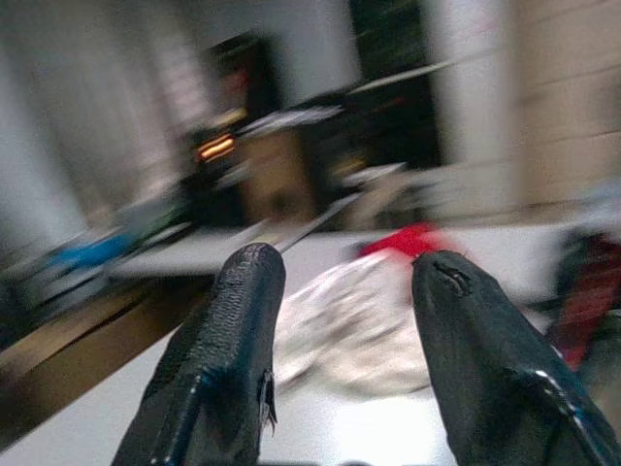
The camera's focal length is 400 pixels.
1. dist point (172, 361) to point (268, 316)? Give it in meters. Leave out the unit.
0.019
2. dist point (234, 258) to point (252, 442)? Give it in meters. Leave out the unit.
0.037
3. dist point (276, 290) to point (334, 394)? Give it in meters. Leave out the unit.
0.484
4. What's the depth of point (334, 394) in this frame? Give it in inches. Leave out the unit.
20.6
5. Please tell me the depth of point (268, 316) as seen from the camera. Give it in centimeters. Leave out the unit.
7.5
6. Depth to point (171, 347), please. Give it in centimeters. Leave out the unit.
6.5
